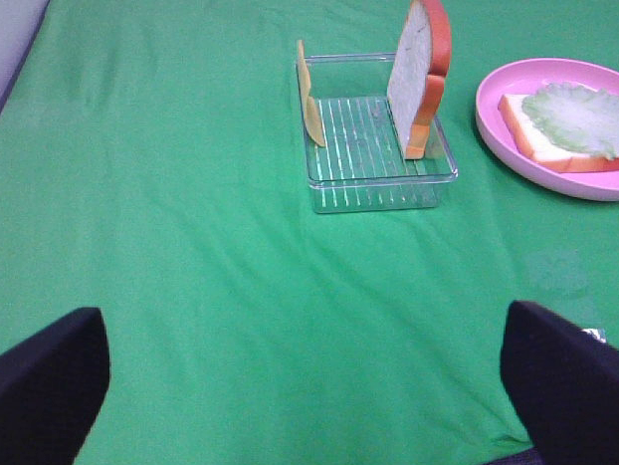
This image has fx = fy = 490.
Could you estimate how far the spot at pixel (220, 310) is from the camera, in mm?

~398 mm.

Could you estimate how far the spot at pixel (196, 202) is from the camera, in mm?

~465 mm.

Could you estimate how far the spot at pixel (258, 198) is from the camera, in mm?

~470 mm.

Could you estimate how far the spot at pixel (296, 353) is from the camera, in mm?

~378 mm.

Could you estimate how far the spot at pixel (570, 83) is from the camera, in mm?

~569 mm.

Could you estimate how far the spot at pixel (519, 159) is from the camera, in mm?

~469 mm.

